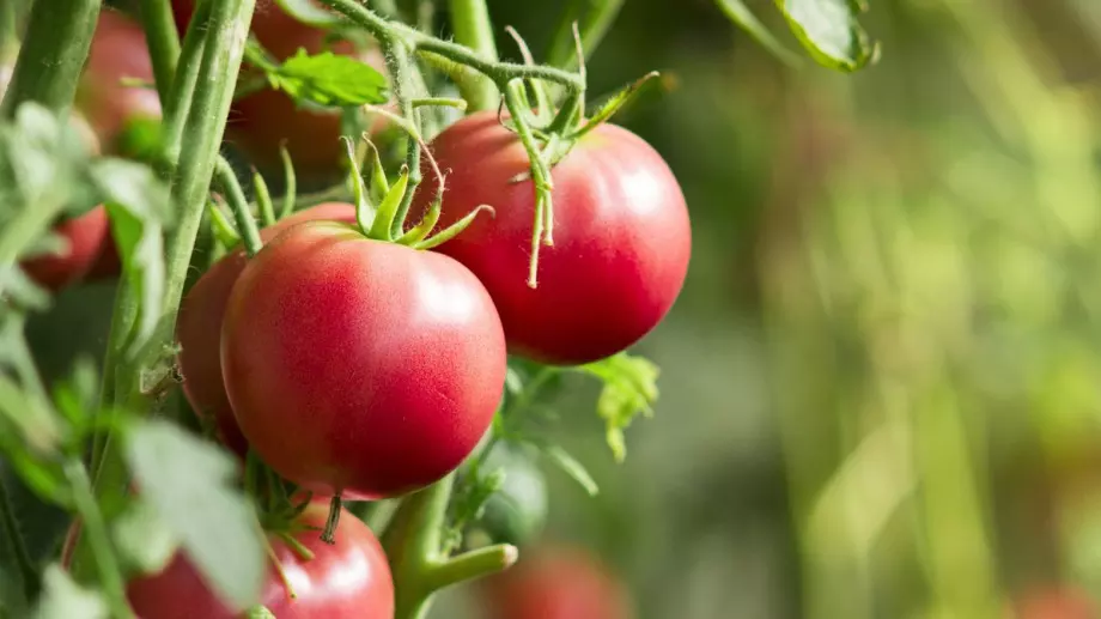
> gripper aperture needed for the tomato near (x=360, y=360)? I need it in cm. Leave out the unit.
7.8
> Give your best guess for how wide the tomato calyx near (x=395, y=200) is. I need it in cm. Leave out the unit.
3.6
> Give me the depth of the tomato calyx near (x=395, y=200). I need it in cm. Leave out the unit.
49.5
